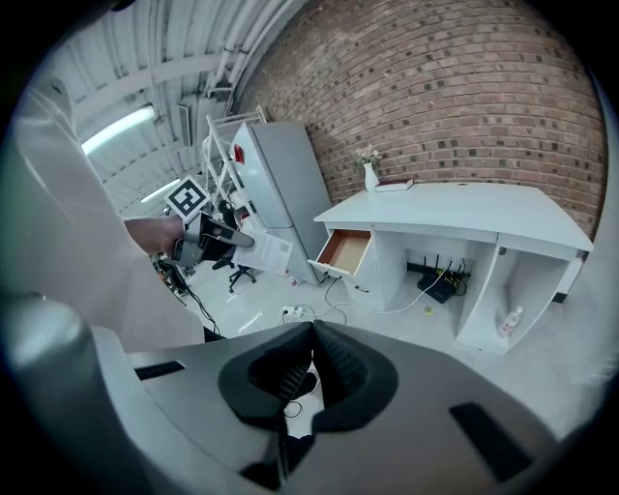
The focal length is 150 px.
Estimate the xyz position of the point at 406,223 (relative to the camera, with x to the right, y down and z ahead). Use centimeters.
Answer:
(40.6, -8.8, 51.9)

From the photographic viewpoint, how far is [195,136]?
2013 mm

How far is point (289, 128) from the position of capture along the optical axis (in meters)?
1.114

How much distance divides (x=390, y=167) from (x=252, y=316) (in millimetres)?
1989

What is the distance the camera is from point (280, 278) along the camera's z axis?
2.006m

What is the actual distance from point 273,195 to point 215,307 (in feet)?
6.256

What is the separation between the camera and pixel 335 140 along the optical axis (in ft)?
3.809

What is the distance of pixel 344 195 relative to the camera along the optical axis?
4.746ft

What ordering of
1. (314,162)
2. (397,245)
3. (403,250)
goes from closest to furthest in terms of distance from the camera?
(397,245)
(403,250)
(314,162)

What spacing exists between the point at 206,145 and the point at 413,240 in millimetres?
2733

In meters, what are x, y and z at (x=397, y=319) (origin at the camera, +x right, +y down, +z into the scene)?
(0.683, 0.556, 0.927)

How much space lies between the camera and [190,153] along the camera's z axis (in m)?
2.702

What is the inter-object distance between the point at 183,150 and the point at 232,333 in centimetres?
391.3

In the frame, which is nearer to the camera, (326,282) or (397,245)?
(397,245)

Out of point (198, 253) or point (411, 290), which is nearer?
point (198, 253)

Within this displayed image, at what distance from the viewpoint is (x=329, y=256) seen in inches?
39.02

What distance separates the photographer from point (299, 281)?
70.62 inches

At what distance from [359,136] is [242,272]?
2.401m

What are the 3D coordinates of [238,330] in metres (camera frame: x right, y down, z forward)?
(-0.757, 0.948, 1.421)

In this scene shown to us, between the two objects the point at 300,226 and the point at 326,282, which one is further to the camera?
the point at 326,282

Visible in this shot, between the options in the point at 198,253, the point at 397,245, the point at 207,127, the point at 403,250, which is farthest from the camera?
the point at 207,127

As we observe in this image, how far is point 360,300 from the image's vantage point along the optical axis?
1161mm

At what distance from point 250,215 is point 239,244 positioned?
1.425 metres
